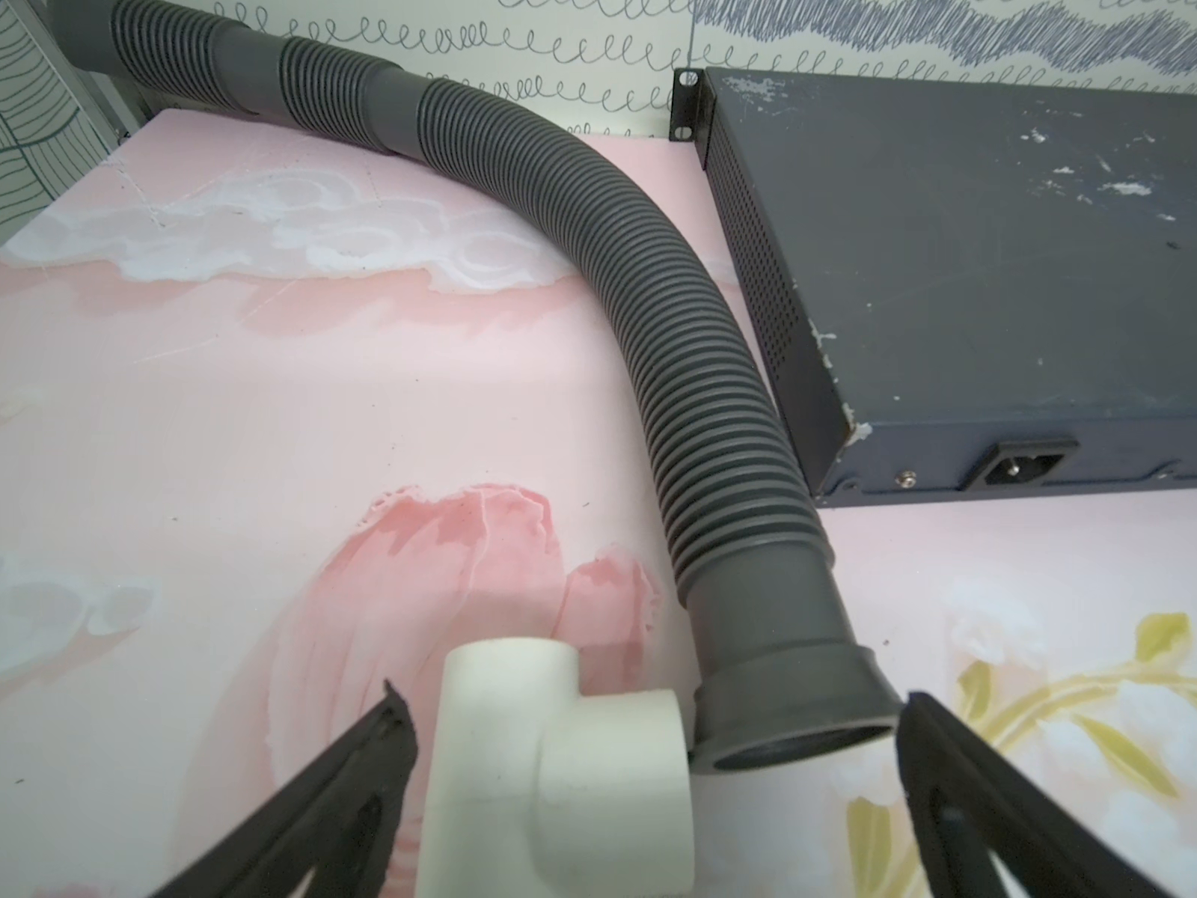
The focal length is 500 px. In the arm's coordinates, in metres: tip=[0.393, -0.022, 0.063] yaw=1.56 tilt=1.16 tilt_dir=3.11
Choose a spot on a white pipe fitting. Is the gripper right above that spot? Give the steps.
White pipe fitting: at (557, 793)
Where the gripper would land: (651, 746)
Error right in the picture ≈ -0.020 m
Error up in the picture ≈ -0.008 m
Picture right, in the arm's axes = (cos(yaw), sin(yaw)) = (cos(1.56), sin(1.56)) = (0.011, 1.000)
Picture up, in the arm's axes = (-sin(yaw), cos(yaw)) = (-1.000, 0.011)
Move = error right × picture right + error up × picture up = -0.020 × (0.011, 1.000) + (-0.008) × (-1.000, 0.011) = (0.008, -0.020) m
New position = tip + move = (0.393, -0.022) + (0.008, -0.020) = (0.401, -0.042) m
Distance to move = √(0.008² + (-0.020)²) = 0.022 m
Lined up (within 0.02 m)? 0.022 ≥ 0.02, so no
